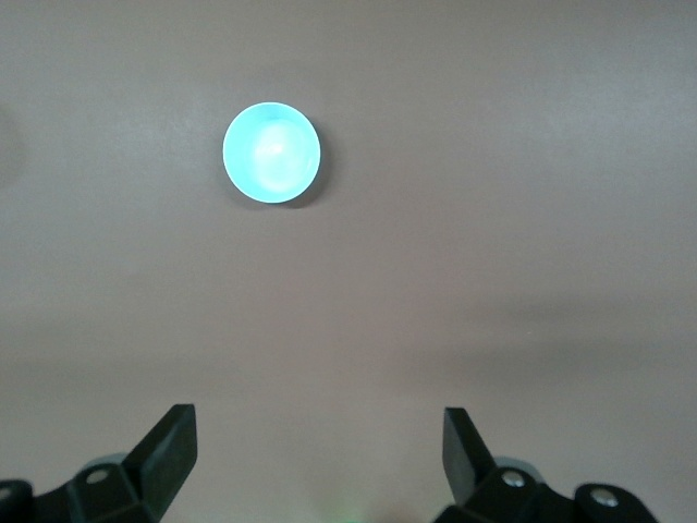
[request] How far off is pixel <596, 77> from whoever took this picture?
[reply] 52.2 centimeters.
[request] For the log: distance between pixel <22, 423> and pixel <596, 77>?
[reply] 93.0 centimeters.
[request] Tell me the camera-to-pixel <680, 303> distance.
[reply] 56.0 centimeters.
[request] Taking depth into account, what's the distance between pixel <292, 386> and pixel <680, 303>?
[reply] 54.0 centimeters.
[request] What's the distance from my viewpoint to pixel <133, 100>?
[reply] 54.6 centimeters.
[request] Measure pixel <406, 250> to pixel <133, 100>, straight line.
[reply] 40.8 centimeters.
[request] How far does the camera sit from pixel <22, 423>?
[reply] 62.2 centimeters.
